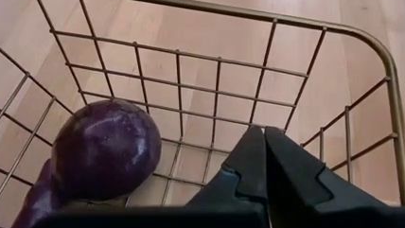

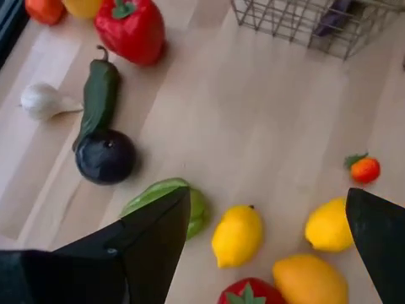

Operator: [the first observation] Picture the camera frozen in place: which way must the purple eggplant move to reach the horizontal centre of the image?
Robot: right
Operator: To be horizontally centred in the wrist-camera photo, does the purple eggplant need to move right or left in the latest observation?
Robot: left
